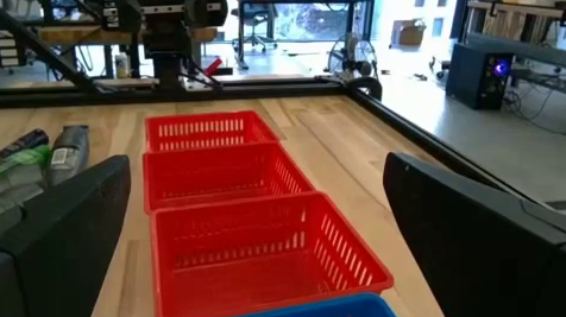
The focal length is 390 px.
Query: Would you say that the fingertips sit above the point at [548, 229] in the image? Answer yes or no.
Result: Yes.
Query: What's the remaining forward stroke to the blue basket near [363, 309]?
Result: Close to 3.0 inches.
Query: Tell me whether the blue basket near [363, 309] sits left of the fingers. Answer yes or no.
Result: no
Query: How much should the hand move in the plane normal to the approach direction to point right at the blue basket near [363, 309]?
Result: Move the gripper 2.7 inches to the right and 5.4 inches down.
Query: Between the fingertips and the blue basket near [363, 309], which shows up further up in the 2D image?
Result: In the 2D image, the fingertips appear further up.
